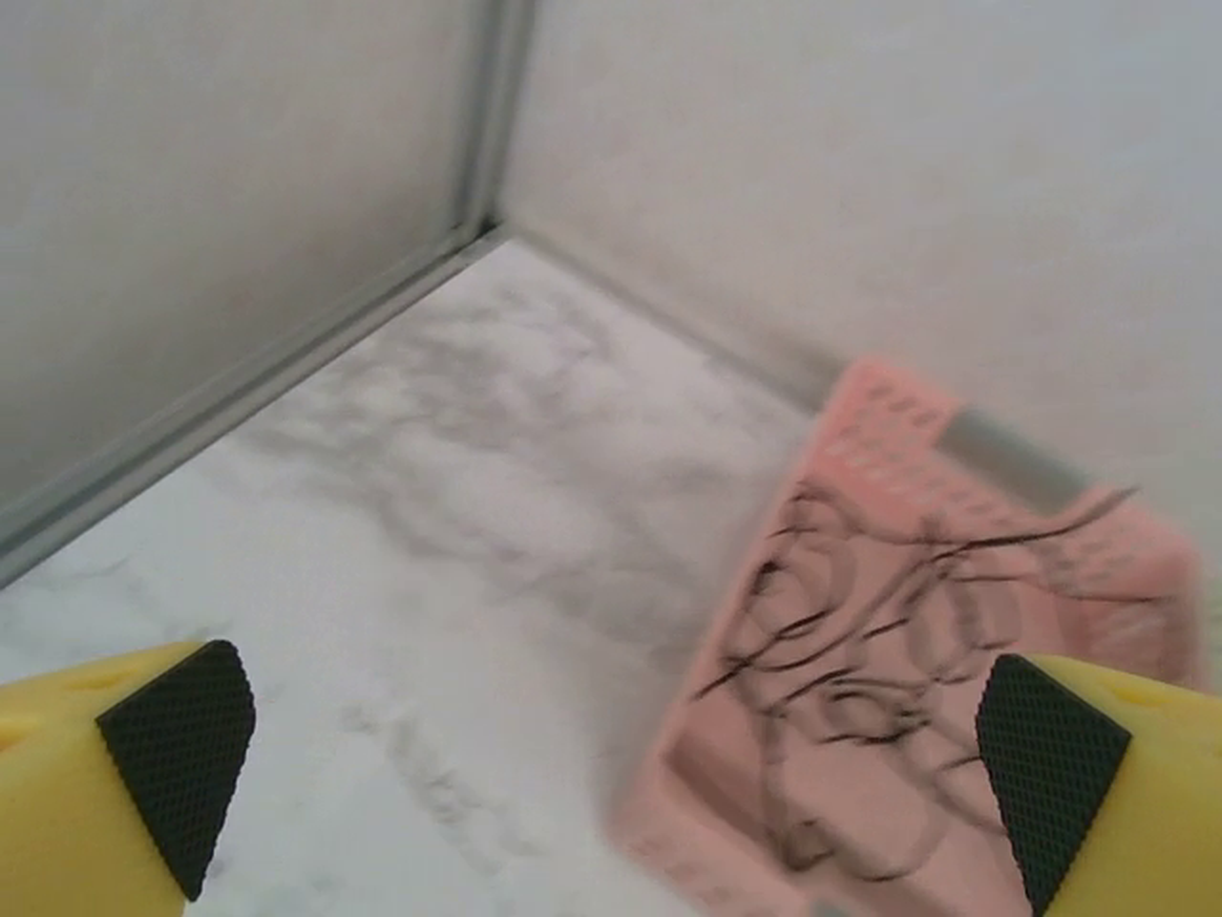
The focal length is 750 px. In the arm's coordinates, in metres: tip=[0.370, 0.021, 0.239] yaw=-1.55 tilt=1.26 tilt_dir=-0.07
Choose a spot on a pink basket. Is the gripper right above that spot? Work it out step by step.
Pink basket: at (812, 782)
Going straight down, the gripper lands: below the image
Error right in the image ≈ 0.159 m
Error up in the image ≈ 0.077 m
Image right, in the arm's axes = (cos(yaw), sin(yaw)) = (cos(-1.55), sin(-1.55)) = (0.021, -1.000)
Image up, in the arm's axes = (-sin(yaw), cos(yaw)) = (1.000, 0.021)
Move = error right × image right + error up × image up = 0.159 × (0.021, -1.000) + 0.077 × (1.000, 0.021) = (0.080, -0.157) m
Target = tip + move = (0.370, 0.021) + (0.080, -0.157) = (0.450, -0.136) m
Distance to move = √(0.080² + (-0.157)²) = 0.176 m
Lined up (within 0.02 m)? 0.176 ≥ 0.02, so no
